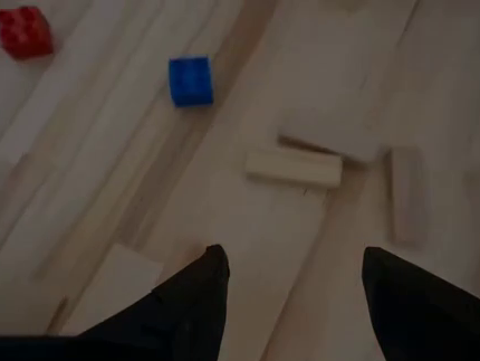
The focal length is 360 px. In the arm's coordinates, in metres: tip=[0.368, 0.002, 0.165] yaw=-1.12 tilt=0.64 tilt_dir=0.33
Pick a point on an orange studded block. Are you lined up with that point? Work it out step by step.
Orange studded block: at (22, 24)
Spot straight below the gripper: (262, 293)
Gap right in the image ≈ -0.191 m
Gap up in the image ≈ 0.202 m
Image right, in the arm's axes = (cos(yaw), sin(yaw)) = (cos(-1.12), sin(-1.12)) = (0.436, -0.900)
Image up, in the arm's axes = (-sin(yaw), cos(yaw)) = (0.900, 0.436)
Move = gap right · image right + gap up · image up = -0.191 · (0.436, -0.900) + 0.202 · (0.900, 0.436) = (0.099, 0.260) m
Goal = tip + move = (0.368, 0.002) + (0.099, 0.260) = (0.467, 0.262) m
Length of the move = √(0.099² + 0.260²) = 0.278 m
Lined up (within 0.02 m)? 0.278 ≥ 0.02, so no
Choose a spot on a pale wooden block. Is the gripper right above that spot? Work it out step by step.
Pale wooden block: at (290, 165)
Spot straight below the gripper: (262, 293)
Gap right in the image ≈ 0.019 m
Gap up in the image ≈ 0.093 m
Image right, in the arm's axes = (cos(yaw), sin(yaw)) = (cos(-1.12), sin(-1.12)) = (0.436, -0.900)
Image up, in the arm's axes = (-sin(yaw), cos(yaw)) = (0.900, 0.436)
Move = gap right · image right + gap up · image up = 0.019 · (0.436, -0.900) + 0.093 · (0.900, 0.436) = (0.092, 0.023) m
Goal = tip + move = (0.368, 0.002) + (0.092, 0.023) = (0.460, 0.025) m
Length of the move = √(0.092² + 0.023²) = 0.095 m
Lined up (within 0.02 m)? 0.095 ≥ 0.02, so no
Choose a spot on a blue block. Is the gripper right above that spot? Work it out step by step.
Blue block: at (189, 68)
Spot straight below the gripper: (262, 293)
Gap right in the image ≈ -0.060 m
Gap up in the image ≈ 0.168 m
Image right, in the arm's axes = (cos(yaw), sin(yaw)) = (cos(-1.12), sin(-1.12)) = (0.436, -0.900)
Image up, in the arm's axes = (-sin(yaw), cos(yaw)) = (0.900, 0.436)
Move = gap right · image right + gap up · image up = -0.060 · (0.436, -0.900) + 0.168 · (0.900, 0.436) = (0.125, 0.127) m
Goal = tip + move = (0.368, 0.002) + (0.125, 0.127) = (0.493, 0.129) m
Length of the move = √(0.125² + 0.127²) = 0.178 m
Lined up (within 0.02 m)? 0.178 ≥ 0.02, so no
